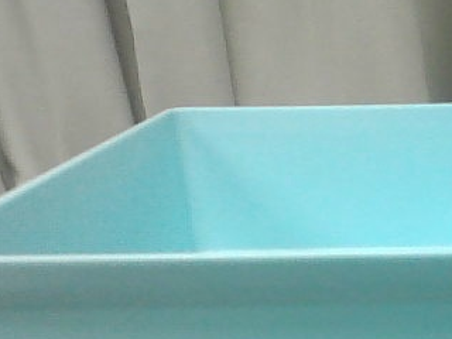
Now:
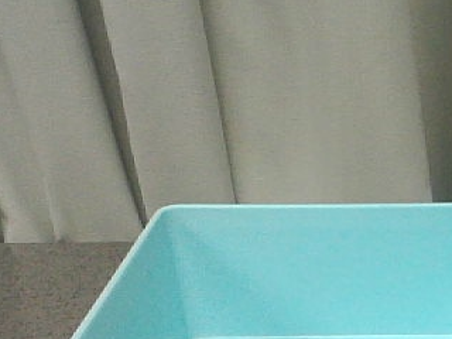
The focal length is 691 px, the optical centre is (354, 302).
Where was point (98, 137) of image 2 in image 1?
[109, 86]
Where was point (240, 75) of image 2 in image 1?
[248, 27]
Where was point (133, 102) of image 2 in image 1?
[144, 48]
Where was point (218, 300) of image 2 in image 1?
[224, 210]
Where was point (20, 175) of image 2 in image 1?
[33, 129]
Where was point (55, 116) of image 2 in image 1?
[69, 64]
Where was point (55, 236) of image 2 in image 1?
hidden
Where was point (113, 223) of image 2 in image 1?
hidden
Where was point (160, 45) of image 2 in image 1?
out of view
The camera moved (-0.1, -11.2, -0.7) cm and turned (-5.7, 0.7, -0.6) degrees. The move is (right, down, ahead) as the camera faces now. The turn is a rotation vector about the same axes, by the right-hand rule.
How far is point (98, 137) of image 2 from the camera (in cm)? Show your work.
Match in image 1: (109, 86)
Lens distortion: small
Corrected for the turn = (109, 86) rotated by (5.7, -0.7, 0.6) degrees = (93, 4)
Parallax in y = 4 − 137 = -133 px
Pixels from centre = 4 − 302 = -298 px
Depth = (focal length × move down − pixels from centre × move ahead) ÷ parallax = (691 × (-11.2) − (-298) × (-0.7)) ÷ (-133) = (-7739.2 − 208.6) ÷ (-133) = -7947.8 ÷ (-133) = 59.8 cm
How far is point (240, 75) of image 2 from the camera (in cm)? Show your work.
Match in image 1: (248, 27)
Lens distortion: small
Corrected for the turn = (248, 27) rotated by (5.7, -0.7, 0.6) degrees = (238, -58)
Parallax in y = -58 − 75 = -133 px
Pixels from centre = -58 − 302 = -360 px
Depth = (focal length × move down − pixels from centre × move ahead) ÷ parallax = (691 × (-11.2) − (-360) × (-0.7)) ÷ (-133) = (-7739.2 − 252) ÷ (-133) = -7991.2 ÷ (-133) = 60.1 cm
